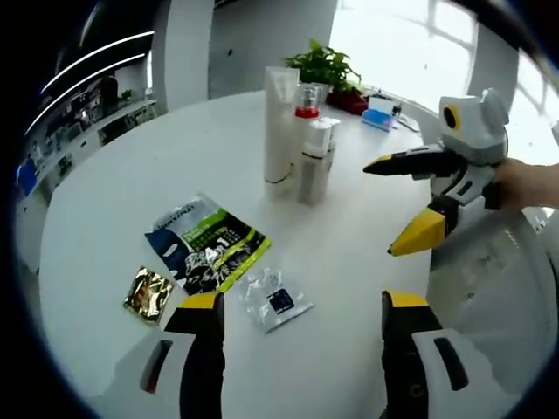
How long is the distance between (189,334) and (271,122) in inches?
8.19

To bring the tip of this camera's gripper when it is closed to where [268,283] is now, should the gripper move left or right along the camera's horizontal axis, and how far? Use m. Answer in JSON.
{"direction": "left", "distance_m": 0.029}

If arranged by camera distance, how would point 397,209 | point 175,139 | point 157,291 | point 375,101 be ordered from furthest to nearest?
1. point 375,101
2. point 175,139
3. point 397,209
4. point 157,291

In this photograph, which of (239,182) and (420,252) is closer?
(420,252)

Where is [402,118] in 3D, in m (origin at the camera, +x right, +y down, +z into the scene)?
(0.775, -0.725, 1.080)

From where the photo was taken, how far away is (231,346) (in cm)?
13.3

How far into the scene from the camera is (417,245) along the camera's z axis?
0.384ft

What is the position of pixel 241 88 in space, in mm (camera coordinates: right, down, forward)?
(-913, -2042, 2359)

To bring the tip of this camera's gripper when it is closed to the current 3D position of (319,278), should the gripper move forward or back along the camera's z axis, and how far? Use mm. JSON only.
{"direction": "forward", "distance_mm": 72}

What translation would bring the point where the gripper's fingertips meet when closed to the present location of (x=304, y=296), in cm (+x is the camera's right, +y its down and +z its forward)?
(0.9, 3.4, 5.5)

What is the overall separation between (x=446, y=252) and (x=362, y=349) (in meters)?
0.198

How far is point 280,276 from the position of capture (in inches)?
7.60

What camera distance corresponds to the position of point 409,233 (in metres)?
0.119

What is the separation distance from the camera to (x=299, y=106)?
222 millimetres

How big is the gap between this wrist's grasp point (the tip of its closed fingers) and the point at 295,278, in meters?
0.072

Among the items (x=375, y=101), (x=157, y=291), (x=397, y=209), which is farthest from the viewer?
(x=375, y=101)

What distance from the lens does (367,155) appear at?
1.454 ft

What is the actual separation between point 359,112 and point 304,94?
29.29 inches

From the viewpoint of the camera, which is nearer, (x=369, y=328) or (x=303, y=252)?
(x=369, y=328)

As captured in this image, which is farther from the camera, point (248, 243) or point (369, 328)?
point (248, 243)

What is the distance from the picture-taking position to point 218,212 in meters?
0.245

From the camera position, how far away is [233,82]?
2313mm

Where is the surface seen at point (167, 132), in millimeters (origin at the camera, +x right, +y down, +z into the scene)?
(-453, -288, 472)

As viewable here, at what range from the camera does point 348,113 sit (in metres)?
0.814

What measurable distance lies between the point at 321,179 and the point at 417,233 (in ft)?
0.539

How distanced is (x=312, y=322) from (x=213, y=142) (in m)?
0.445

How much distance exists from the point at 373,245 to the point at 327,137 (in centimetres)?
15.6
